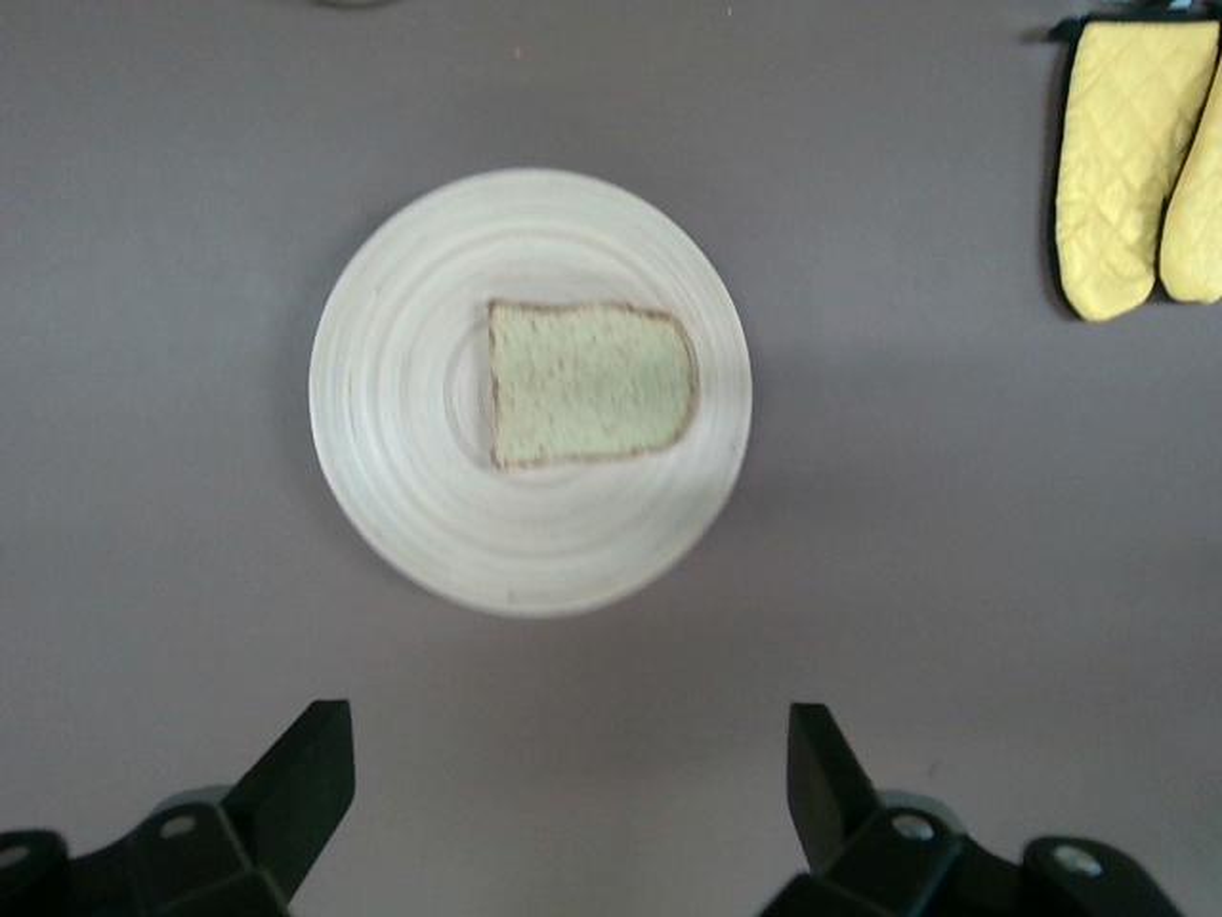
Is the arm more likely to bump nearby things while moving the toast than while moving the plate seen at (403,459)?
no
In a smallest-to-largest lineup, would putting the plate seen at (403,459) before the toast be a mistake?
yes
